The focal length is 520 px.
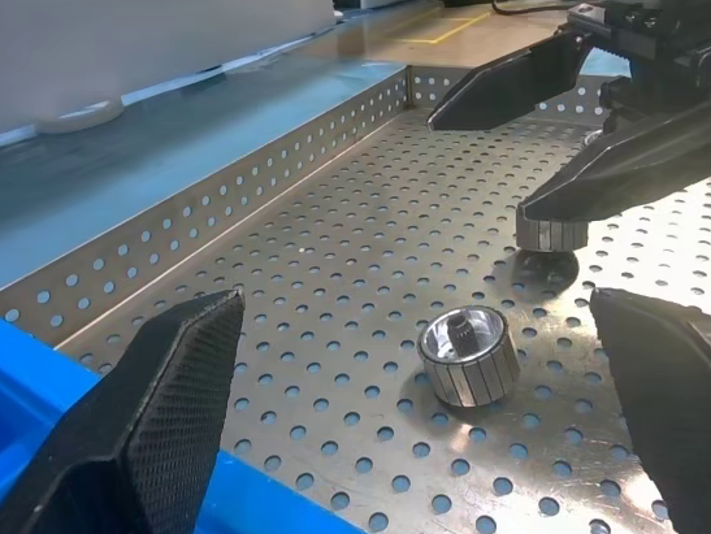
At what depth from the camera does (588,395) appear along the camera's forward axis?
197mm

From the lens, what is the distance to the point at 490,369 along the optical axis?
189mm

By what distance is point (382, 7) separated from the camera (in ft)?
3.303

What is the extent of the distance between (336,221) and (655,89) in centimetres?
19.1

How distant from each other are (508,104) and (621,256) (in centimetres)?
10.8

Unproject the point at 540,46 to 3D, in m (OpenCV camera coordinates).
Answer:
(0.078, -0.093, 0.213)

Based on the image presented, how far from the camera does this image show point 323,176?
1.273 ft

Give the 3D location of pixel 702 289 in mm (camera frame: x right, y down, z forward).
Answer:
(165, 11, 239)

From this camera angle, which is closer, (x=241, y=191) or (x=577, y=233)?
(x=577, y=233)

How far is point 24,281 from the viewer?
0.792ft

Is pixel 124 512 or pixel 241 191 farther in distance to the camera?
pixel 241 191

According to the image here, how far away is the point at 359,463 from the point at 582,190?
0.122 metres

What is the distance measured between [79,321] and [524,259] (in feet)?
0.773

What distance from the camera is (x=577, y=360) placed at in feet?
0.695

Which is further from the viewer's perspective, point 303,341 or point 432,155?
point 432,155

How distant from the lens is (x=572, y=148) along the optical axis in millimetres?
383

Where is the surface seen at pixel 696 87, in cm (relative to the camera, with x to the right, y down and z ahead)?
(12.1, -6.4, 17.8)

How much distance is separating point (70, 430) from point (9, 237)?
0.371m

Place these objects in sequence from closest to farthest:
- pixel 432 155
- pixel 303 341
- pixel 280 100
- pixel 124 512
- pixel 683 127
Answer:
pixel 124 512
pixel 683 127
pixel 303 341
pixel 432 155
pixel 280 100

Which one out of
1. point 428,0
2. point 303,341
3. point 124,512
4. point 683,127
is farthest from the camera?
point 428,0

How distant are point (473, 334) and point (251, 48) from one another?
25.51 inches

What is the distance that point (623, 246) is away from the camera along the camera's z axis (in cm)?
27.5

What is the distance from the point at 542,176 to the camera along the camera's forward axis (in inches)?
13.77
